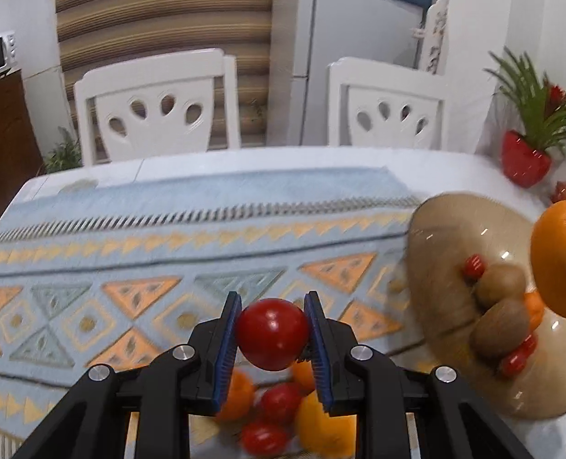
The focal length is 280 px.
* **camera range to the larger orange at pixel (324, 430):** 13.4 centimetres.
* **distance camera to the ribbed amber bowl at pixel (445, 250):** 29.4 centimetres.
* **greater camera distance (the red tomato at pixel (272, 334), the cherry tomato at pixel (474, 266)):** The cherry tomato.
